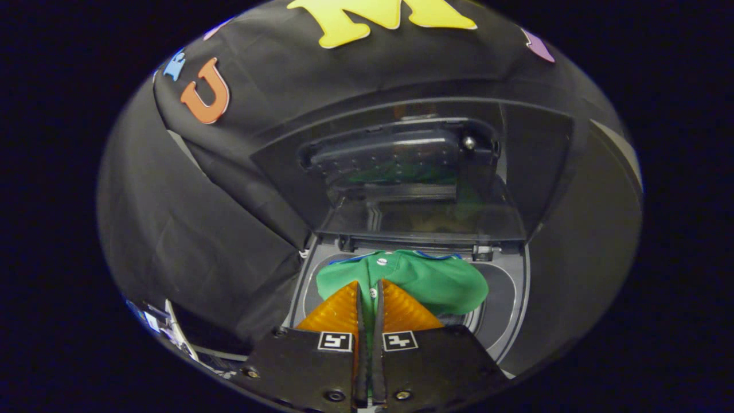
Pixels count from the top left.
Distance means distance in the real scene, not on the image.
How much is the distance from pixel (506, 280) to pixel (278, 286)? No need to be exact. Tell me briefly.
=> About 1142 millimetres, straight-line.
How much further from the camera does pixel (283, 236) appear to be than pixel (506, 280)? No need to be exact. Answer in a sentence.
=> It's 821 millimetres deeper.
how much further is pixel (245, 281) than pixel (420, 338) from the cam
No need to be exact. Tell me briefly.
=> Around 772 millimetres deeper.
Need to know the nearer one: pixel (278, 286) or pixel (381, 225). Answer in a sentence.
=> That would be pixel (381, 225).
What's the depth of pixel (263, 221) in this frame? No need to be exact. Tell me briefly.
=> Approximately 903 millimetres.
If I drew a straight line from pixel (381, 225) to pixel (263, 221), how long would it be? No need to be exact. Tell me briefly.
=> Approximately 894 millimetres.
